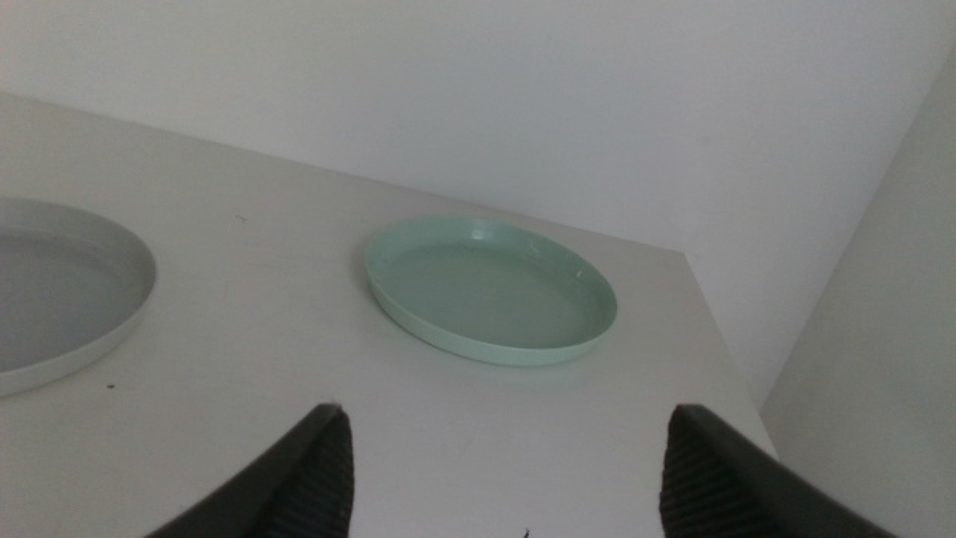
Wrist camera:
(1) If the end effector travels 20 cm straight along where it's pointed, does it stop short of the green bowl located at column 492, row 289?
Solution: yes
